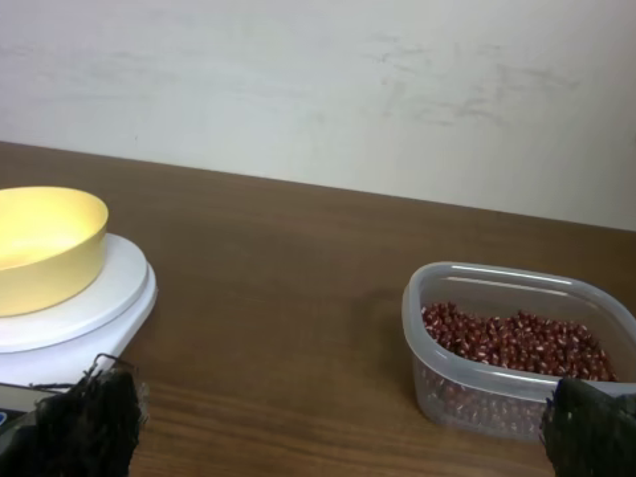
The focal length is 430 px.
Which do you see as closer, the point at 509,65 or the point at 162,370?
the point at 162,370

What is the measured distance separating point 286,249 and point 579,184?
0.411 metres

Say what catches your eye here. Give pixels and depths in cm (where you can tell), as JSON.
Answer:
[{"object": "clear plastic tub", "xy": [443, 286]}, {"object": "pale wall", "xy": [323, 80], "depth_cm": 55.5}]

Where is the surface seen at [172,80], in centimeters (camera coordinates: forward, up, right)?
(58.9, 21.3, -19.3)

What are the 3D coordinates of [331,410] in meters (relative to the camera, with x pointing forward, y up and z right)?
(0.294, -0.117, 0.010)

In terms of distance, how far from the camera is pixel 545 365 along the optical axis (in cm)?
28.1

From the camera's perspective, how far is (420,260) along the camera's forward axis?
473 mm

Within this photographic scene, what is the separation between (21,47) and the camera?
60.0 cm

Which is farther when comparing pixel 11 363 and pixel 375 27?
pixel 375 27

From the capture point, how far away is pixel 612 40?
0.472 meters

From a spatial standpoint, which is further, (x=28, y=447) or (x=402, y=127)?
(x=402, y=127)

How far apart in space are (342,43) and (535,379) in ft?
1.468

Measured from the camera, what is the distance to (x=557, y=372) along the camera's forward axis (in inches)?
10.85

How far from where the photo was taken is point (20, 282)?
277 mm

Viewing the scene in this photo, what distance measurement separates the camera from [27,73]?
0.618 meters

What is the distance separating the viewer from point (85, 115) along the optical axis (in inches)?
25.04

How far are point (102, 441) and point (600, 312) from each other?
33.1cm

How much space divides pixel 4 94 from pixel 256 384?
60.6cm
